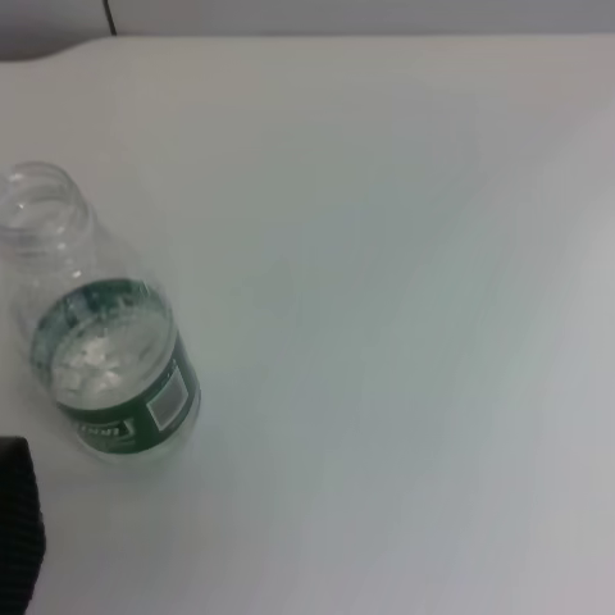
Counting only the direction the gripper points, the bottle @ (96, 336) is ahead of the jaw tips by 15.5 cm.
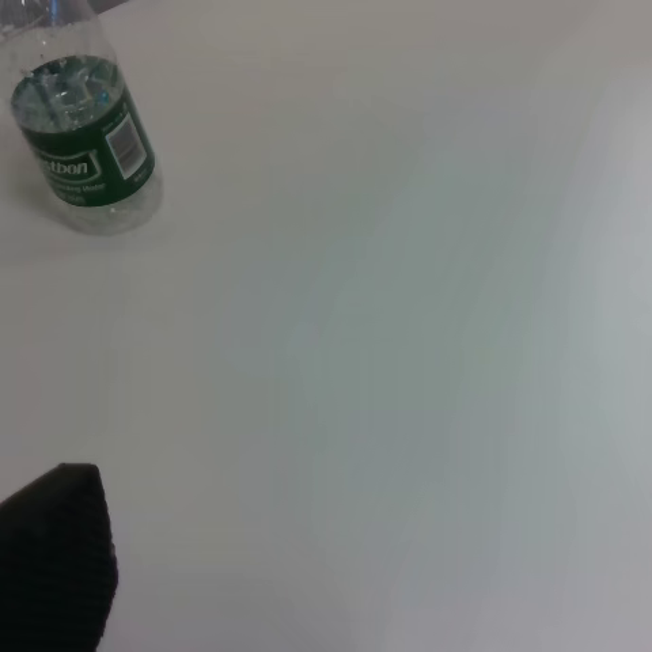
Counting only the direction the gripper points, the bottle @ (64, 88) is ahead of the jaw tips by 31.1 cm.
